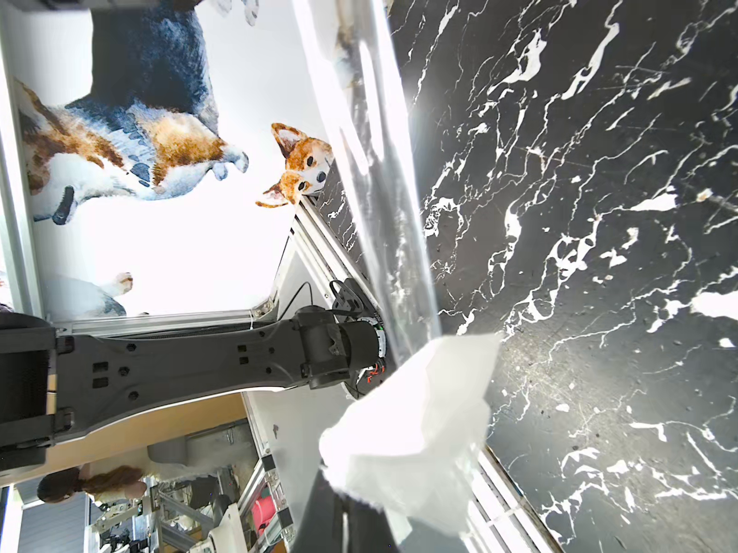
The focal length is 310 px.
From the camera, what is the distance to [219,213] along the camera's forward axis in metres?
0.524

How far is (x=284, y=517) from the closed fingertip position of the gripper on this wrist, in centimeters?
70.2

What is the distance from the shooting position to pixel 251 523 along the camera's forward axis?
2.524 ft

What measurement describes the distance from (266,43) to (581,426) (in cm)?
53.6

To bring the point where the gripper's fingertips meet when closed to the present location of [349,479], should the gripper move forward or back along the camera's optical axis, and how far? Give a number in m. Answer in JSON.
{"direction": "back", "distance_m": 0.019}

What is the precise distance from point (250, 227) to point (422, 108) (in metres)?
0.363

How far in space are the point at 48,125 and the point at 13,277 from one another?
0.666ft

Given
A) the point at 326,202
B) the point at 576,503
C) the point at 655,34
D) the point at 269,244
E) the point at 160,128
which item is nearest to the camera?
the point at 655,34

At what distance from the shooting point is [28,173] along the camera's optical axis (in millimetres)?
354

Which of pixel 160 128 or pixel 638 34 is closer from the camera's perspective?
pixel 638 34

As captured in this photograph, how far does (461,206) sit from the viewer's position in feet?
1.140

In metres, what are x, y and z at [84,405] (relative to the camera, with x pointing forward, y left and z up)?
(0.195, 0.193, -0.082)

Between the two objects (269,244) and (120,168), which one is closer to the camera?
(120,168)

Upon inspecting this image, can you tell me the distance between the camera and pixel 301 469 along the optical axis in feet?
1.997

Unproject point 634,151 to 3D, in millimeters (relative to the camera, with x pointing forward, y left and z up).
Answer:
(244, -195, 86)

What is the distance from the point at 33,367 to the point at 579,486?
0.414m

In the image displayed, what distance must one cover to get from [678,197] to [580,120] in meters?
0.090

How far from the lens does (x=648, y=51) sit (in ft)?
0.786

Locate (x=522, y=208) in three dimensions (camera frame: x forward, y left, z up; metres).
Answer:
(0.302, -0.142, 0.060)

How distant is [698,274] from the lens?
0.727 feet

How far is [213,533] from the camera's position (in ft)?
2.549

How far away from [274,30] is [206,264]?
380mm

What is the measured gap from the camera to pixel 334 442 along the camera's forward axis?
0.085 m

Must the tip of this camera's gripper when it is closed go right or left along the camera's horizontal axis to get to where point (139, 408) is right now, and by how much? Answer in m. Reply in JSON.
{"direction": "left", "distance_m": 0.165}

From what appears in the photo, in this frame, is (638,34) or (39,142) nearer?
(638,34)

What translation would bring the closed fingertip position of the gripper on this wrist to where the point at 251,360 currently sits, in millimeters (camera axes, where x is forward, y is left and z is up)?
(195, 108, -23)

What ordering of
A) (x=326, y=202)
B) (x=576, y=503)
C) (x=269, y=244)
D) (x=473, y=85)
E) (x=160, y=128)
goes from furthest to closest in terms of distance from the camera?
(x=269, y=244) > (x=326, y=202) > (x=160, y=128) > (x=473, y=85) > (x=576, y=503)
